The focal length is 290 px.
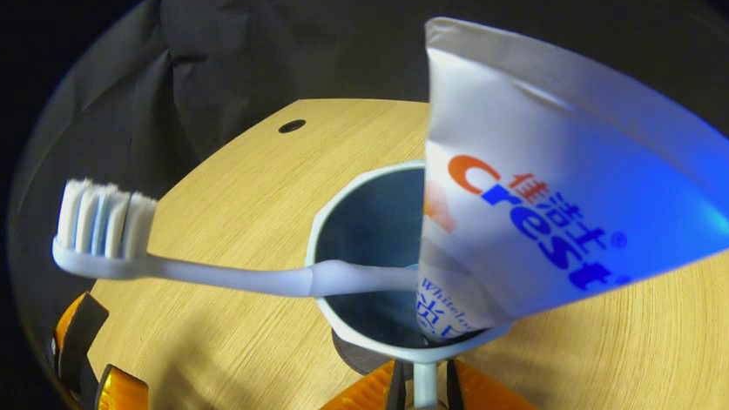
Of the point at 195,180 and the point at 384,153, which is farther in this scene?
the point at 195,180

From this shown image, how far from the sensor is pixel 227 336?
27.8cm

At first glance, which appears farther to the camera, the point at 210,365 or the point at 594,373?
the point at 210,365

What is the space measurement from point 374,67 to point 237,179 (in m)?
0.364

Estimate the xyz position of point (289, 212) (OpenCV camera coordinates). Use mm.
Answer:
(-116, 11, 422)

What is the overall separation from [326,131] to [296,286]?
494mm

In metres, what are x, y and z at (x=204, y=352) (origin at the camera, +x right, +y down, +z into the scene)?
(-0.220, 0.194, 0.266)

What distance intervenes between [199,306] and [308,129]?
1.448 ft

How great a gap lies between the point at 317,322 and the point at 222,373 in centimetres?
15.1

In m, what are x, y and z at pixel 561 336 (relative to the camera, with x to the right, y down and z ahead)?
(0.179, 0.135, 0.183)

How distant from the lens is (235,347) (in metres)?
0.264

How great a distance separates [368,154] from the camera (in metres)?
0.473

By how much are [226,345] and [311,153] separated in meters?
0.393

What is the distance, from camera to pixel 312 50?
491 mm

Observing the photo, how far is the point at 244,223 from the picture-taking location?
43.5 centimetres

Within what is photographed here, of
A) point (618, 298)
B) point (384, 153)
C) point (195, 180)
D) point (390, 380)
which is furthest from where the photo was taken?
point (195, 180)

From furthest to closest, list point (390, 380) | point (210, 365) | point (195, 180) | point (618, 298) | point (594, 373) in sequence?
point (195, 180)
point (210, 365)
point (618, 298)
point (594, 373)
point (390, 380)

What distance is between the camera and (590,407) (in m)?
0.120

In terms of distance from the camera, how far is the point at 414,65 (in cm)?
44.8

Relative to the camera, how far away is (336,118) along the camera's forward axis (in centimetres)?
58.2

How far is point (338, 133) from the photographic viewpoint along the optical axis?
1.775 feet

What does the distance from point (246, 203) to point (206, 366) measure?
31.1 cm
